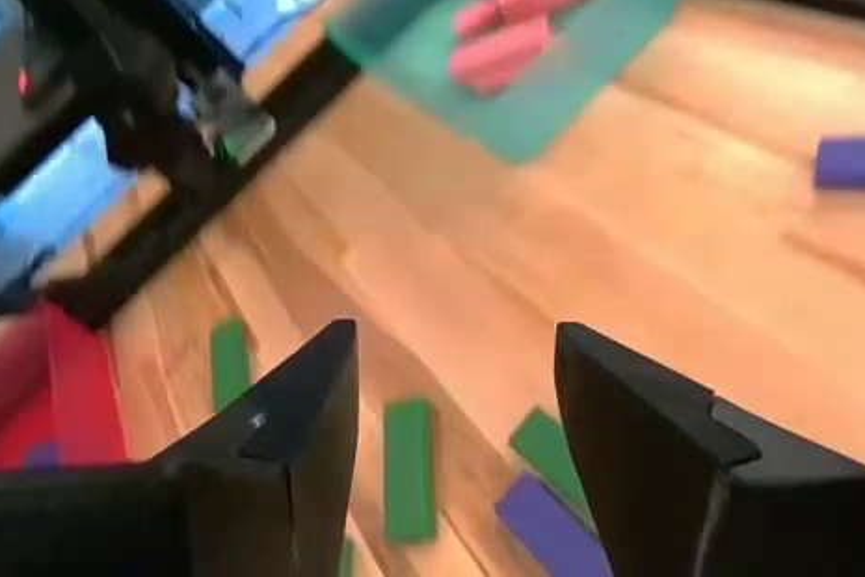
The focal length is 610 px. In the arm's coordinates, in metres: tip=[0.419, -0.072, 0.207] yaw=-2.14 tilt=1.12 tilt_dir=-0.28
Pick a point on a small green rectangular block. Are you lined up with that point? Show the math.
Small green rectangular block: pixel (540, 438)
Spot straight below the gripper: (699, 563)
Offset right in the picture ~ -0.057 m
Offset up in the picture ~ 0.059 m
Picture right, in the arm's axes = (cos(yaw), sin(yaw)) = (cos(-2.14), sin(-2.14)) = (-0.539, -0.842)
Picture up, in the arm's axes = (-sin(yaw), cos(yaw)) = (0.842, -0.539)
Move = offset right * picture right + offset up * picture up = -0.057 * (-0.539, -0.842) + 0.059 * (0.842, -0.539) = (0.080, 0.016) m
New position = tip + move = (0.419, -0.072) + (0.080, 0.016) = (0.499, -0.056) m
Distance to move = sqrt(0.080**2 + 0.016**2) = 0.082 m
Lined up (within 0.02 m)? 0.082 >= 0.02, so no
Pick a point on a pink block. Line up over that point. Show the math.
Pink block: pixel (519, 40)
Spot straight below the gripper: (699, 563)
Offset right in the picture ~ -0.024 m
Offset up in the picture ~ 0.349 m
Picture right, in the arm's axes = (cos(yaw), sin(yaw)) = (cos(-2.14), sin(-2.14)) = (-0.539, -0.842)
Picture up, in the arm's axes = (-sin(yaw), cos(yaw)) = (0.842, -0.539)
Move = offset right * picture right + offset up * picture up = -0.024 * (-0.539, -0.842) + 0.349 * (0.842, -0.539) = (0.307, -0.168) m
New position = tip + move = (0.419, -0.072) + (0.307, -0.168) = (0.726, -0.240) m
Distance to move = sqrt(0.307**2 + (-0.168)**2) = 0.350 m
Lined up before the move (within 0.02 m)? 0.350 >= 0.02, so no
